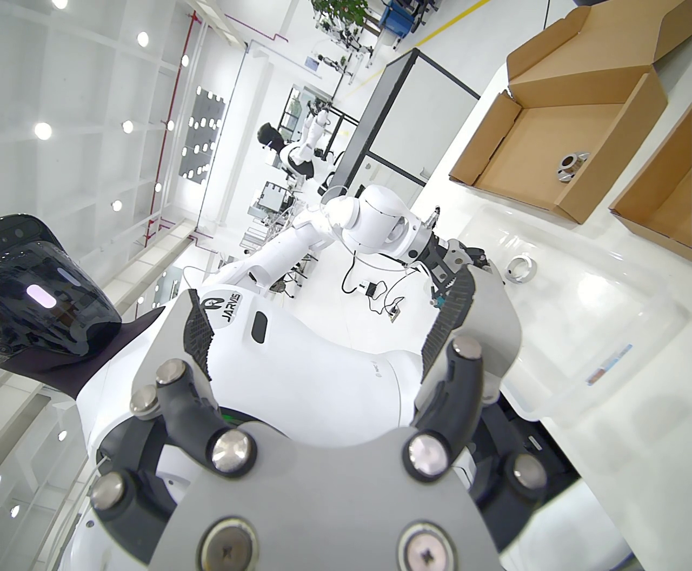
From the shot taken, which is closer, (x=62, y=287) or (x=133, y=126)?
(x=62, y=287)

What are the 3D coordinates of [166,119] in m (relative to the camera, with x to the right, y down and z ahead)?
(-3.527, -3.469, 5.481)

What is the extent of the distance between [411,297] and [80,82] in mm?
5359

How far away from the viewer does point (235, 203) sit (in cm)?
599.2

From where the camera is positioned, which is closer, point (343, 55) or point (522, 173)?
point (522, 173)

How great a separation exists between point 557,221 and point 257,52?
6537 millimetres

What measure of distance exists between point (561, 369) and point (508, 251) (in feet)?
0.750

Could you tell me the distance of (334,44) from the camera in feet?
15.434

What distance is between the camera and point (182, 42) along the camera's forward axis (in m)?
4.944

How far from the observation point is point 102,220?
492.3 centimetres

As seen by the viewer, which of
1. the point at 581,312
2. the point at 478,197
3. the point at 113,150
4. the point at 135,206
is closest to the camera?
the point at 581,312

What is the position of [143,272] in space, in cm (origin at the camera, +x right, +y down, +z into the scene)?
(-405.4, -13.6, 562.7)

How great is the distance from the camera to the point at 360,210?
1.350 feet

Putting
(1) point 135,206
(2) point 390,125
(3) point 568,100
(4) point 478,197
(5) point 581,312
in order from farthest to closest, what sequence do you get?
(1) point 135,206, (2) point 390,125, (4) point 478,197, (3) point 568,100, (5) point 581,312

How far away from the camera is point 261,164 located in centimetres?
569.7

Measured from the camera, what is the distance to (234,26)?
482.9cm

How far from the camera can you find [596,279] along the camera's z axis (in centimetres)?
32.9

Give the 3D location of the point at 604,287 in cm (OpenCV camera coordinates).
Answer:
(36.9, 1.2, 31.8)

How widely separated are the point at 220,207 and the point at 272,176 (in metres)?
1.468

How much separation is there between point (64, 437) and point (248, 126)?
627.9cm

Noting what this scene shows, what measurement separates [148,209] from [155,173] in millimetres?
857

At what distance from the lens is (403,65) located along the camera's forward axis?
864 millimetres

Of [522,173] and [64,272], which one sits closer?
[64,272]
